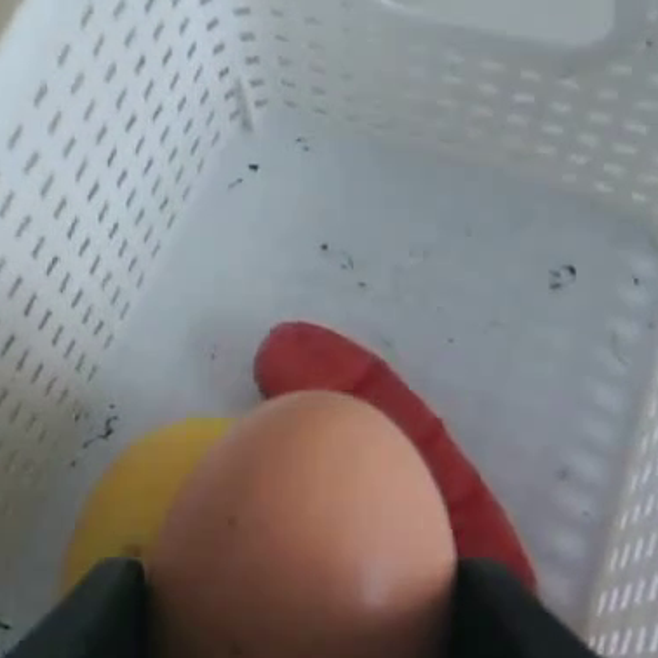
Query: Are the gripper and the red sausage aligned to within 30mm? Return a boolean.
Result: true
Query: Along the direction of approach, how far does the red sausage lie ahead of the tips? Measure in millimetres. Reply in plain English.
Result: 85mm more.
